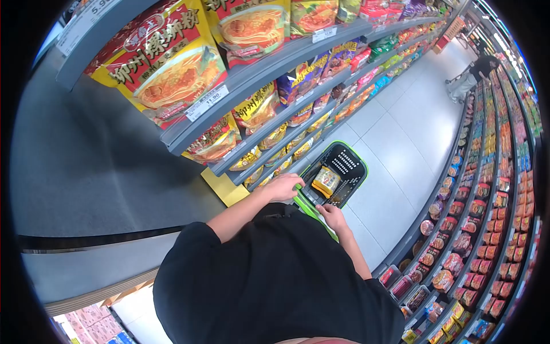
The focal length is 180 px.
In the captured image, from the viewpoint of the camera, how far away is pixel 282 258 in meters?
0.273

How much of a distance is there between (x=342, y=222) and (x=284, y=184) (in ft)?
0.854

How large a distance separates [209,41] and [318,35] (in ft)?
0.957

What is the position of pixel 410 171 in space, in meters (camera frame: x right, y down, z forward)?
(1.571, -0.050, 1.681)

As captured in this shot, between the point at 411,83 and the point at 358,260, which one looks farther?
the point at 411,83

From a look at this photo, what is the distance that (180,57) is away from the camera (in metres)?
0.207

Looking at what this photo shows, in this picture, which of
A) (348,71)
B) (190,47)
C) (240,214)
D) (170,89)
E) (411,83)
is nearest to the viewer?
(190,47)

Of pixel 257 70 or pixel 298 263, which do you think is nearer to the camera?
pixel 298 263

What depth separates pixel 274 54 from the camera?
0.350m

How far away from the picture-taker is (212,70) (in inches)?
11.95

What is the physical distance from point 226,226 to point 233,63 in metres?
0.421

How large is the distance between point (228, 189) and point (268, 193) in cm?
68.1

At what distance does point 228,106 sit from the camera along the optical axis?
0.368 metres

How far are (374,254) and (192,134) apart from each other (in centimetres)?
187.1

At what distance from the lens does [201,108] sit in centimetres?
32.7

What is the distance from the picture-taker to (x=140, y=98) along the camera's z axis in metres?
0.214

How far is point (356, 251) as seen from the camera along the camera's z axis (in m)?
0.525

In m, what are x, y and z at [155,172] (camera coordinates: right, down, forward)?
(-0.558, -0.012, 0.655)

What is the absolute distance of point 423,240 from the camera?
1363 mm

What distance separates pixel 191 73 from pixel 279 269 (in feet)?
1.202

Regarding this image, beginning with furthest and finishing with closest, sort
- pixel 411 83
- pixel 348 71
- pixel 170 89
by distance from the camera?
pixel 411 83
pixel 348 71
pixel 170 89

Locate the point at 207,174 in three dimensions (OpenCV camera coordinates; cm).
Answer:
(-48.1, -0.5, 112.3)
